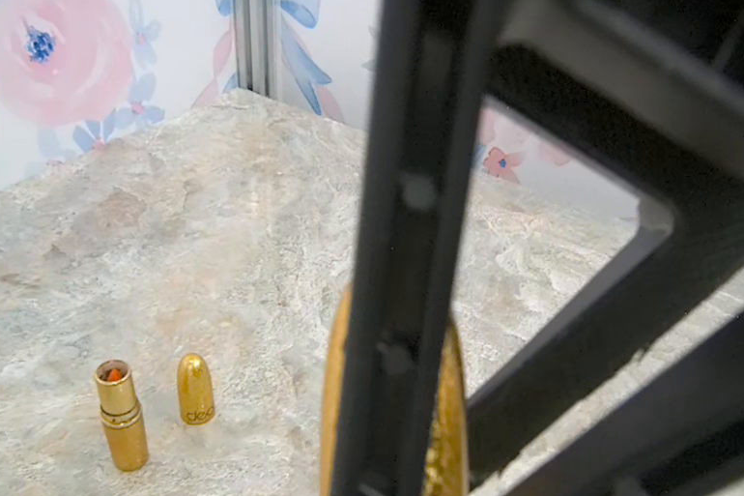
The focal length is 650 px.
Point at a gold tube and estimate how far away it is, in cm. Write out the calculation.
Position in the image: (119, 405)
Edge pixels: (108, 360), (134, 470)
Size in the image = sqrt((134 - 108)^2 + (470 - 360)^2) = 113 px
True size ≈ 6.0 cm
Distance from the camera = focal length * true size / size in the image = 650 * 6.0 / 113 = 34.5 cm
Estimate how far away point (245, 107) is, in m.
0.69
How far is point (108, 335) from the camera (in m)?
0.42
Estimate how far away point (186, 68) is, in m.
0.68
